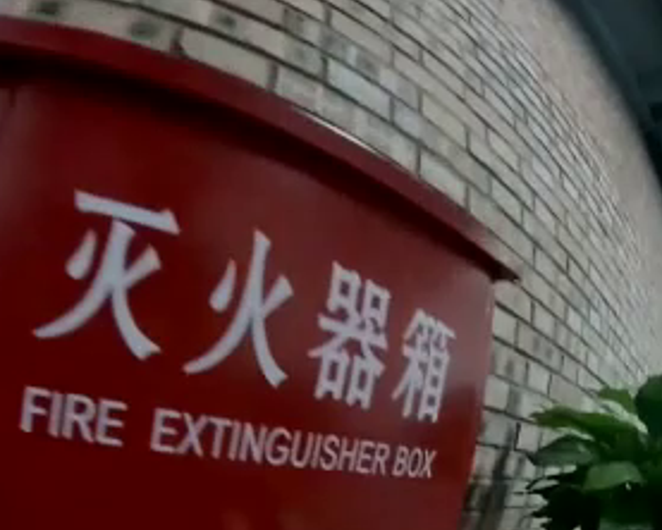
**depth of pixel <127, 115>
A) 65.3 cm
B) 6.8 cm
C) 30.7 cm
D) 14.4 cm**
D

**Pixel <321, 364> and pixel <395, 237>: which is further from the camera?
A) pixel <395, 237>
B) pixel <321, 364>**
A

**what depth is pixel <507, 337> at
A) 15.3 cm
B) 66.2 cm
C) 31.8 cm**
B

